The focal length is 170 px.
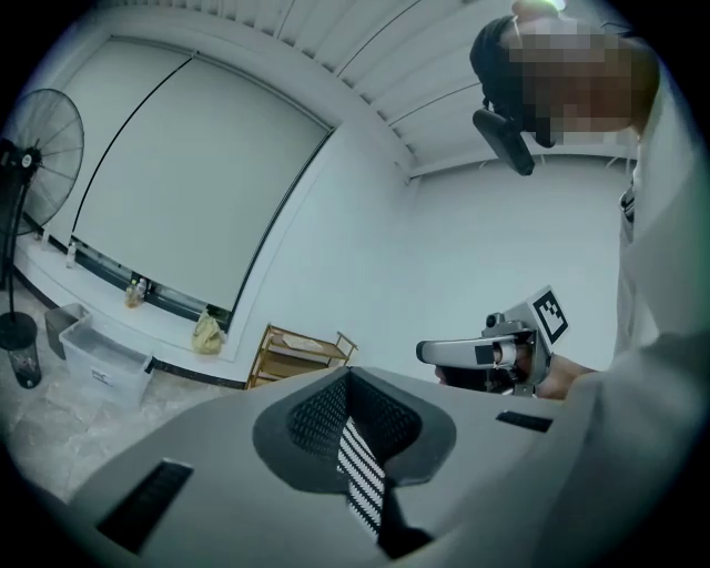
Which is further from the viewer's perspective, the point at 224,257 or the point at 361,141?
the point at 361,141

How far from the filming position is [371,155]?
1474 mm

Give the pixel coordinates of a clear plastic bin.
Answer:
(105,361)

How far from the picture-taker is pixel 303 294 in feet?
4.441

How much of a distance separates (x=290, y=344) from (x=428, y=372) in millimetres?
952

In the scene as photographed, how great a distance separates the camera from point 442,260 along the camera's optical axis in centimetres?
125.1

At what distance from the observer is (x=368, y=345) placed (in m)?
1.460

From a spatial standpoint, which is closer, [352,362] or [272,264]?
[272,264]

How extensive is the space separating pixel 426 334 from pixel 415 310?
0.216 m

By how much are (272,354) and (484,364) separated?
4.737ft

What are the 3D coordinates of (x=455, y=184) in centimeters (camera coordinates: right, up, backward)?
(102.9, 100.6, -138.9)

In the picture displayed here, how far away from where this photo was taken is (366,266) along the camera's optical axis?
1657 mm

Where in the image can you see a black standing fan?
(38, 143)

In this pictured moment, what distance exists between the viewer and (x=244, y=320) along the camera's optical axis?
1119 mm

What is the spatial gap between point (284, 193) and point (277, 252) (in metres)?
0.522

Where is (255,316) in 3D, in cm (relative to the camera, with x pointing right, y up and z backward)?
(-74.4, -24.8, -116.6)

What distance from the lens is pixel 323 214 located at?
4.353 feet

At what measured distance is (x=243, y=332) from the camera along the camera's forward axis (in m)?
1.125

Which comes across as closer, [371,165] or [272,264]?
[272,264]
